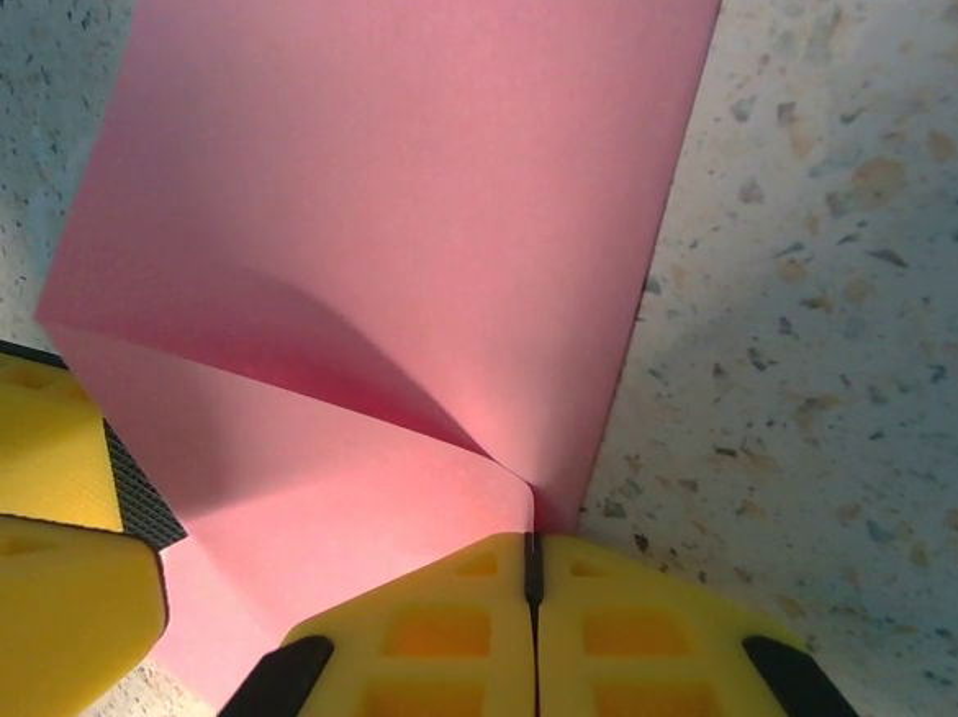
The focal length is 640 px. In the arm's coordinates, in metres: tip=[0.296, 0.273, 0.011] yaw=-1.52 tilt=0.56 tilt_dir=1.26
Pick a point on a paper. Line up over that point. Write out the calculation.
Paper: pixel (372, 193)
Spot straight below the gripper: (543, 560)
Offset right in the image ≈ -0.028 m
Offset up in the image ≈ 0.053 m
Image right, in the arm's axes = (cos(yaw), sin(yaw)) = (cos(-1.52), sin(-1.52)) = (0.051, -0.999)
Image up, in the arm's axes = (-sin(yaw), cos(yaw)) = (0.999, 0.051)
Move = offset right × image right + offset up × image up = -0.028 × (0.051, -0.999) + 0.053 × (0.999, 0.051) = (0.052, 0.031) m
New position = tip + move = (0.296, 0.273) + (0.052, 0.031) = (0.348, 0.304) m
Length of the move = √(0.052² + 0.031²) = 0.061 m
Lined up to begin with (within 0.02 m)? 0.061 ≥ 0.02, so no
